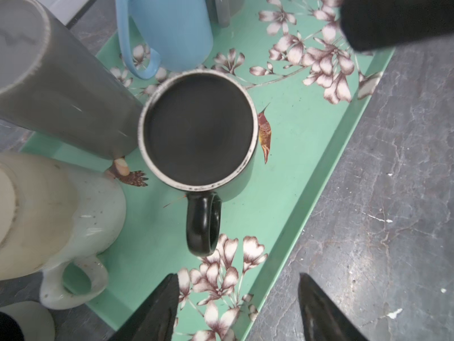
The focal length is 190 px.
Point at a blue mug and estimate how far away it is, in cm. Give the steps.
Position in the image: (174, 32)
Endpoints: (119, 40), (212, 34)
Size in pixels = √((212 − 119)² + (40 − 34)²) = 93 px
Real size ≈ 10.4 cm
Distance = focal length × real size ÷ size in pixels = 190 × 10.4 ÷ 93 = 21.2 cm
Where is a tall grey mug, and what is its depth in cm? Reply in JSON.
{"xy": [42, 88], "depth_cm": 12.4}
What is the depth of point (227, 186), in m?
0.129
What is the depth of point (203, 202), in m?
0.127
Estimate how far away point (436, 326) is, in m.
0.186
